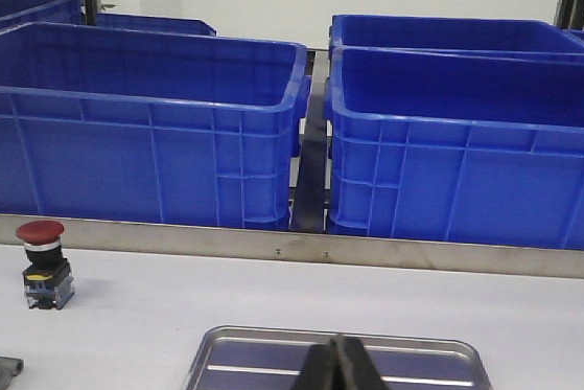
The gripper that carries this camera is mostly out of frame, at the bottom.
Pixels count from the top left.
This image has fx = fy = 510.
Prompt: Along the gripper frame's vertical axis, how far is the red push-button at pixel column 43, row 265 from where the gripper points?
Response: The up/down offset of the red push-button at pixel column 43, row 265 from the tool axis, in the gripper's own frame, is 100 millimeters down.

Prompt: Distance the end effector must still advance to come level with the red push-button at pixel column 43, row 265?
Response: The approach depth from the fingertips to the red push-button at pixel column 43, row 265 is about 302 millimeters.

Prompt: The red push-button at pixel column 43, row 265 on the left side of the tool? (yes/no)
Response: Yes.

